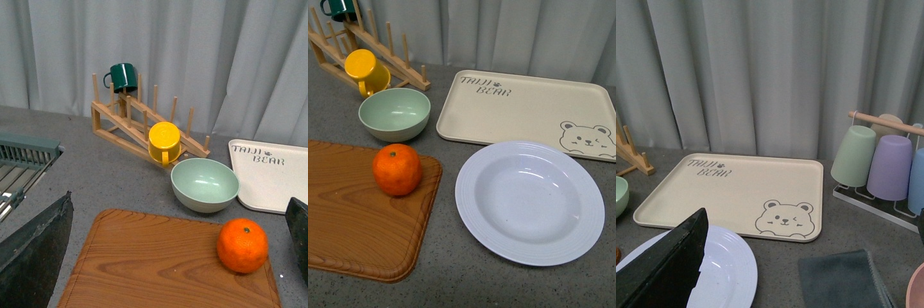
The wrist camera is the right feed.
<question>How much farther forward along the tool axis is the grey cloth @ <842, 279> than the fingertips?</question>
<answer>around 167 mm</answer>
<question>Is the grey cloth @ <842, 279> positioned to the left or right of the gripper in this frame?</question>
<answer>right</answer>
